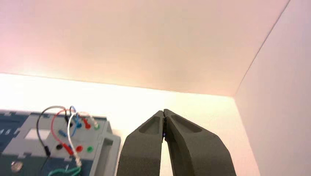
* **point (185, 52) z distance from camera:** 49.0 cm.
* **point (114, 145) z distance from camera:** 35.8 cm.
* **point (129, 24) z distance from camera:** 44.5 cm.
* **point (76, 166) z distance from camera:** 32.3 cm.
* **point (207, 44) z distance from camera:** 46.7 cm.
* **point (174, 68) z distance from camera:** 53.1 cm.
